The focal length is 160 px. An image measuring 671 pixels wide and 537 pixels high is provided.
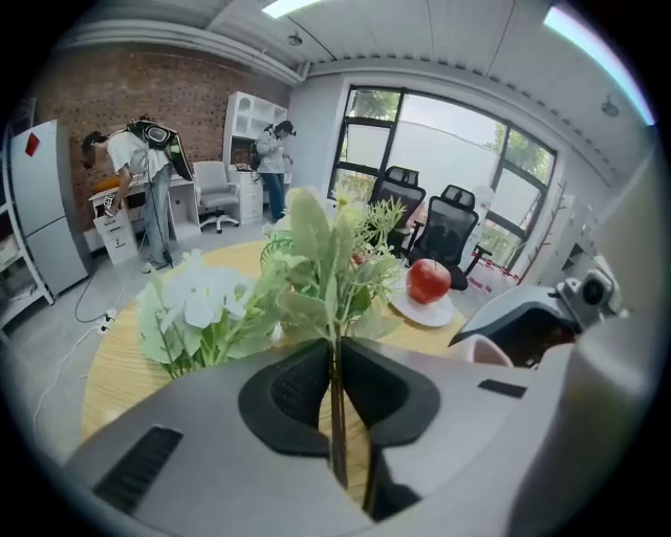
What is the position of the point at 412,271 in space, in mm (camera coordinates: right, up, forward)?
(141, -13, 270)

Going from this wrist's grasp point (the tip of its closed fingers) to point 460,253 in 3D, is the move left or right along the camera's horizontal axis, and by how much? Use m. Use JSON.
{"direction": "right", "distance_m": 1.169}

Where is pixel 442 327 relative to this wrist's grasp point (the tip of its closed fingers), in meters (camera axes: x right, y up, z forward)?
(0.177, -0.056, 0.120)

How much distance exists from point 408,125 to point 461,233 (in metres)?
2.007

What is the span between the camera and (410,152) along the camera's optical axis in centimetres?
204.8

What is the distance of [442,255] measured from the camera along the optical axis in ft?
4.387

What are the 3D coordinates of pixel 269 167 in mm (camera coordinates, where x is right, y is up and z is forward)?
(-895, 1336, 1895)

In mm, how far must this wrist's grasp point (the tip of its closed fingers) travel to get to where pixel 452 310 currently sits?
265

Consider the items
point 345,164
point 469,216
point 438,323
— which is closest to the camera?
point 438,323

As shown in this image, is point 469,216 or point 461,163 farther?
point 461,163

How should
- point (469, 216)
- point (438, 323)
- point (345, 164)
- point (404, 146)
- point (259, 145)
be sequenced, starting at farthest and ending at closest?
point (345, 164), point (404, 146), point (259, 145), point (469, 216), point (438, 323)

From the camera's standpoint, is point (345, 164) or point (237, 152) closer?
point (237, 152)

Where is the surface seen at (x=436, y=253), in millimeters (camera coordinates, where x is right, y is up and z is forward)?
(978, 102, 1366)

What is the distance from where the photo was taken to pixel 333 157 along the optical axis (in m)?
2.521

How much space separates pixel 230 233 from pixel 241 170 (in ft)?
3.194

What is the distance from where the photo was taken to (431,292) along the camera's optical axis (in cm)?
25.0

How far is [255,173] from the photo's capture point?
1899 mm

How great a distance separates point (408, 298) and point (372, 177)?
2.726 meters

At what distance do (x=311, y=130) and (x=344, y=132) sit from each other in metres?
0.571

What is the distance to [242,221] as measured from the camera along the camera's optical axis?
2083 mm

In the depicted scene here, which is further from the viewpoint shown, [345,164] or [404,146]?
[345,164]

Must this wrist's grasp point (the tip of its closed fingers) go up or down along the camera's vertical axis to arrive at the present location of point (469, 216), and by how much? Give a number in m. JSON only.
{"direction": "up", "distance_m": 0.501}

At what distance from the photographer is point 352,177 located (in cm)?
262.0

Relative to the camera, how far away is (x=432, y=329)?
224mm

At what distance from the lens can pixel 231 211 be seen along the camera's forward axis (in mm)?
2094

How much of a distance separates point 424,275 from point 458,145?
9.522ft

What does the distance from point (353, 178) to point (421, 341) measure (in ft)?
9.601
